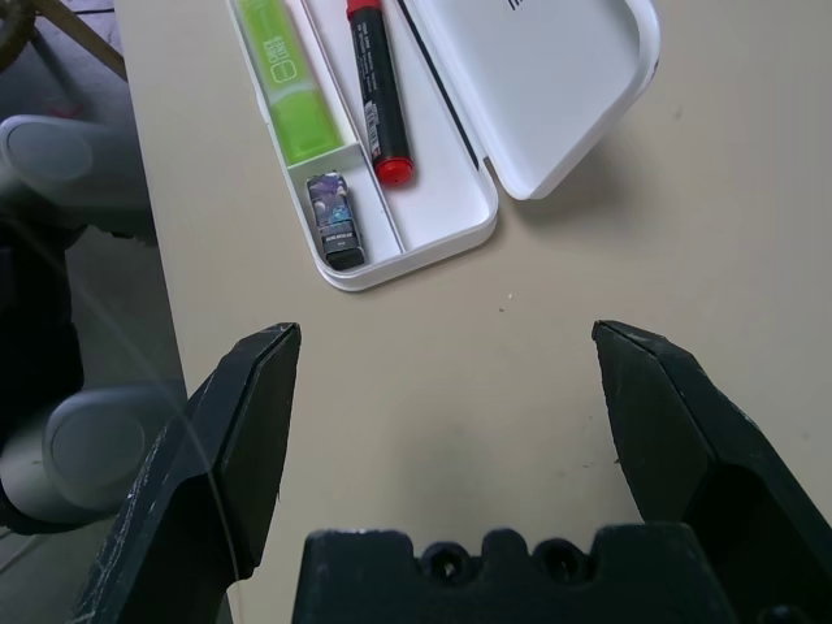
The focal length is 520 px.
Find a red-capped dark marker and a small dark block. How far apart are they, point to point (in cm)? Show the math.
Red-capped dark marker: pixel (378, 89), depth ~ 24.2 cm
Small dark block: pixel (334, 219), depth ~ 22.7 cm
Difference in the image plane ~ 6.7 cm
Depth difference = 24.2 - 22.7 = 1.5 cm
Distance = sqrt(difference in the image plane**2 + depth difference**2) = sqrt(6.7**2 + 1.5**2) = 6.9 cm
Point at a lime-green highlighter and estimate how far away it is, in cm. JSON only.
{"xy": [289, 91], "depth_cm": 24.8}
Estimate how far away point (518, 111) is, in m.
0.216
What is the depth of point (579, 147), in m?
0.186
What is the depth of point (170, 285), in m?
0.242
